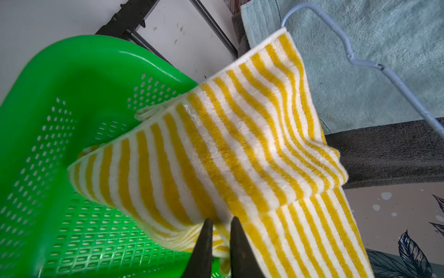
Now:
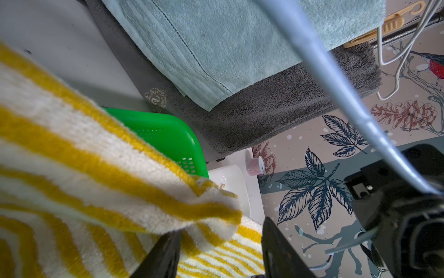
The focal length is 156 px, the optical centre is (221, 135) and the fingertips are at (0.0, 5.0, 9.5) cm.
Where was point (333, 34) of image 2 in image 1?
out of view
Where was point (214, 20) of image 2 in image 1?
[334, 74]
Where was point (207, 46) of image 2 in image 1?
[321, 91]
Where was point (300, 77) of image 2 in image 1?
[416, 134]
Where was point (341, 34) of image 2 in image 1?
out of view
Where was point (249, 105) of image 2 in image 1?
[345, 147]
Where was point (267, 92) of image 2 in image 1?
[370, 140]
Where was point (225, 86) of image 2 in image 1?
[326, 124]
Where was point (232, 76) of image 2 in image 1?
[339, 117]
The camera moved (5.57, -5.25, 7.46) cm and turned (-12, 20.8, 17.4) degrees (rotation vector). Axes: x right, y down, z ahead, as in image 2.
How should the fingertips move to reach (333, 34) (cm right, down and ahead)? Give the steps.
Match in image 1: out of view, so can't triangulate
Depth by eye: about 18.6 cm
Right of the camera: about 13.4 cm
Down from the camera: about -11.3 cm
Offset = (right, down, depth) - fingertips = (13.4, -11.3, 18.6) - (0.0, 5.0, 9.5) = (13.4, -16.3, 9.1) cm
Between the fingers? no
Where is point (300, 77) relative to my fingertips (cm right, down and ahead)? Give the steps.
Match in image 1: (416, 134)
Lens distortion: small
Without the rotation = (416, 134) rotated by (12, -20.8, -17.4) degrees = (309, 68)
Disparity in x = 309 - 300 = 9 px, too small to triangulate
Depth by eye: about 24.7 cm
Right of the camera: about 12.6 cm
Down from the camera: about -8.7 cm
Offset = (right, down, depth) - fingertips = (12.6, -8.7, 24.7) - (0.0, 5.0, 9.5) = (12.6, -13.7, 15.2) cm
Between the fingers? no
